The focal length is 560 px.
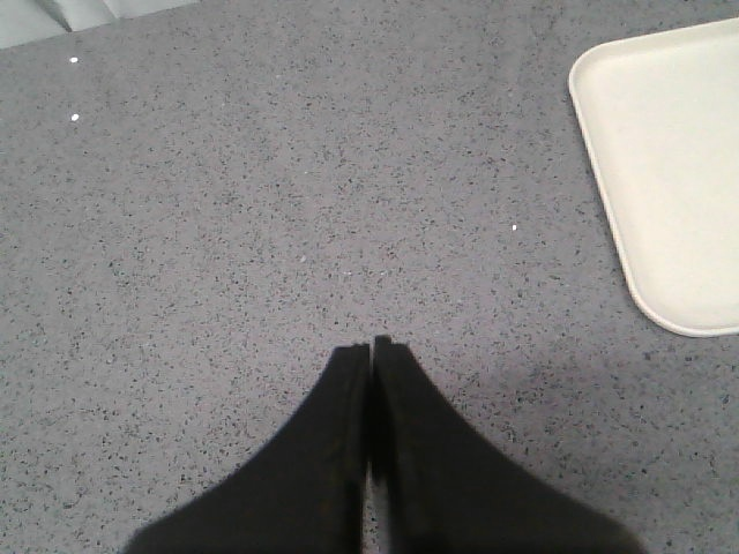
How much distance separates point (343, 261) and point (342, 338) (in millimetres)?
55

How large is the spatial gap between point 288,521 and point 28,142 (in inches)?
21.62

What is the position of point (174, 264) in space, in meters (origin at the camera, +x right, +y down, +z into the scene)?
(-0.142, 0.010, 0.412)

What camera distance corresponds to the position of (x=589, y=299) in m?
0.339

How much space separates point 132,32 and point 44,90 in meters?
0.098

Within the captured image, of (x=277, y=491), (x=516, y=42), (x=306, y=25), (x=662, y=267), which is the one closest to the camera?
(x=277, y=491)

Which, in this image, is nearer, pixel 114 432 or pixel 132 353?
pixel 114 432

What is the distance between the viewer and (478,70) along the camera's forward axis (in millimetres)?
441

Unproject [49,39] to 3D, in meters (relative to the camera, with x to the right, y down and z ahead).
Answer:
(-0.323, -0.213, 0.573)

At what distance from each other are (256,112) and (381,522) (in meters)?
0.420

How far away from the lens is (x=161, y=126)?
1.583ft

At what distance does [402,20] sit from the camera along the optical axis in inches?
19.07

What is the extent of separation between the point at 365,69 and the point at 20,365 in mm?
339

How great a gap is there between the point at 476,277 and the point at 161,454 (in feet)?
0.733

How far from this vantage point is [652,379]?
1.024 ft

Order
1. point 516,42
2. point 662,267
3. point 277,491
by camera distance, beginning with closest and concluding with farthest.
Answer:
point 277,491 < point 662,267 < point 516,42

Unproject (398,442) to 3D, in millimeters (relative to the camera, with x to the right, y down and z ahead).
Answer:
(4, 27, 81)

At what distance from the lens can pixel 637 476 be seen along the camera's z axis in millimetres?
292

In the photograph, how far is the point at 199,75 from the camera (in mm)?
503

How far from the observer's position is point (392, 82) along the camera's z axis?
1.488 ft

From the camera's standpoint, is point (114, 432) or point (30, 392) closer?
point (114, 432)

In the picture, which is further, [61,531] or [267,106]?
[267,106]

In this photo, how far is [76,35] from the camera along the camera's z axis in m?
0.567
